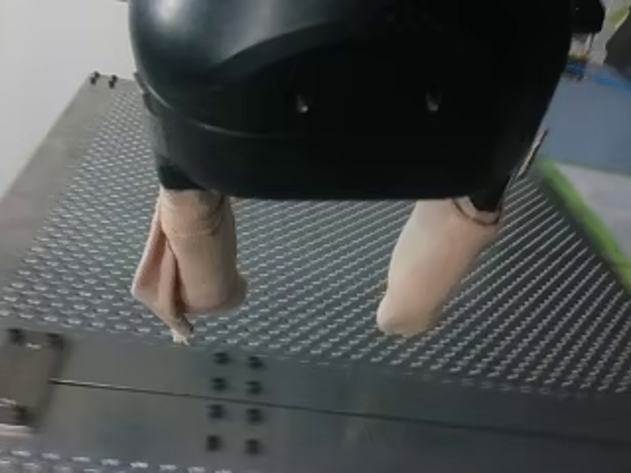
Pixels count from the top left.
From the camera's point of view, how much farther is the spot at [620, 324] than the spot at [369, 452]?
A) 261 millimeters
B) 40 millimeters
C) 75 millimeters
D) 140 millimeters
A)
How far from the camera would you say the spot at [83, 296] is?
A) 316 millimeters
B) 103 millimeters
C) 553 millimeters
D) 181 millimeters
C)
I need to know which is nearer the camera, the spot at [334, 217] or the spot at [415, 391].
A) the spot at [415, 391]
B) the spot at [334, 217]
A)
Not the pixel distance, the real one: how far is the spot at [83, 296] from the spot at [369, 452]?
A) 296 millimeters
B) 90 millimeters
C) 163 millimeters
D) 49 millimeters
A)
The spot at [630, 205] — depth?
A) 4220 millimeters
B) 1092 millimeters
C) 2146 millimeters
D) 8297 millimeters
B)
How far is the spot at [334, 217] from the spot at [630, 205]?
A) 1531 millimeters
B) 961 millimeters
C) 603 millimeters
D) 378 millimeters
C)
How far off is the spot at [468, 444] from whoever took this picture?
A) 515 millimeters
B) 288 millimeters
A)
